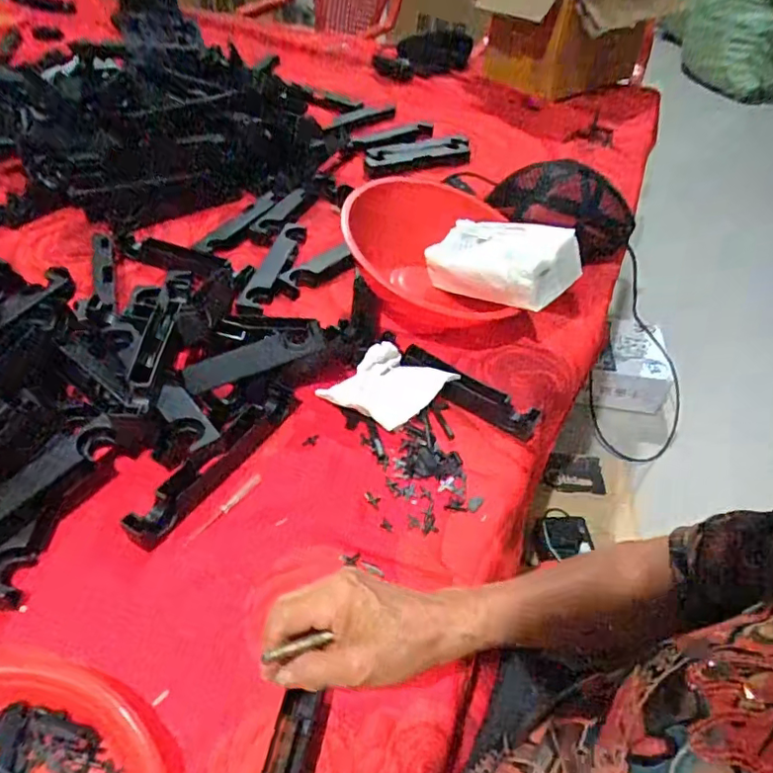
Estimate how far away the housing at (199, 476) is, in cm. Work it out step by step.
Edges: (131, 539), (287, 390)
Real size ≈ 20.0 cm
Size in pixels = √((287 - 131)² + (539 - 390)²) = 216 px
Focal length ≈ 560 px
Depth = focal length · real size / size in pixels = 560 · 20.0 / 216 = 51.9 cm
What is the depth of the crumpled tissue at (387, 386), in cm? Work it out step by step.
Edges: (315, 394), (459, 376)
Real size ≈ 15.1 cm
Size in pixels = √((459 - 315)² + (394 - 376)²) = 145 px
Depth = focal length · real size / size in pixels = 560 · 15.1 / 145 = 58.3 cm
